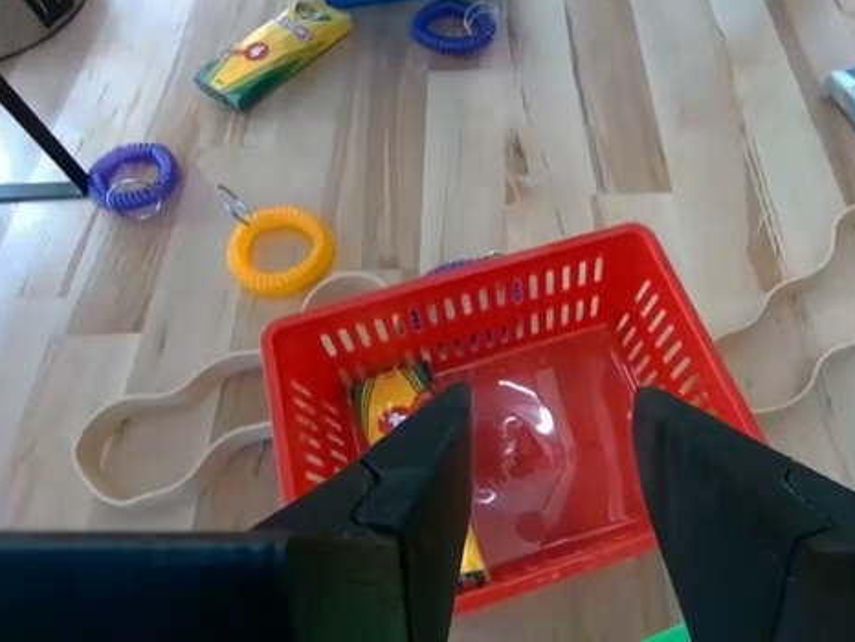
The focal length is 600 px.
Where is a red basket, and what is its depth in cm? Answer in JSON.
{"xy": [573, 309], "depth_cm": 25.9}
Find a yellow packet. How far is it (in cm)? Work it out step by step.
Pixel: (239, 76)
Endpoints: (258, 28), (290, 76)
Apparent size = √((290 - 258)² + (76 - 28)²) = 58 px
Actual size ≈ 3.6 cm
Distance from the camera = focal length · actual size / apparent size = 600 · 3.6 / 58 = 37.2 cm
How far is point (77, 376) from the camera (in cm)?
27.2
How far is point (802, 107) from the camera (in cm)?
34.0
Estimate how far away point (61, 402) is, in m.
0.266
